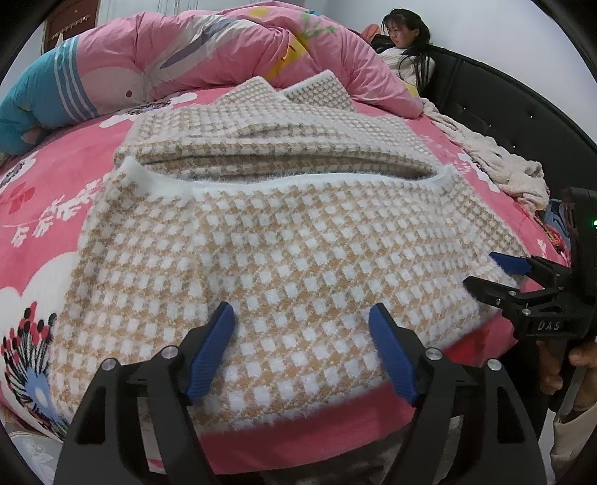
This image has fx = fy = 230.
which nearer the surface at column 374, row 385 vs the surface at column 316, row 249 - The surface at column 374, row 385
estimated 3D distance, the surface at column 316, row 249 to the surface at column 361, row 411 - 4.3 in
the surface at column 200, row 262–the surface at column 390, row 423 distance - 6.3 in
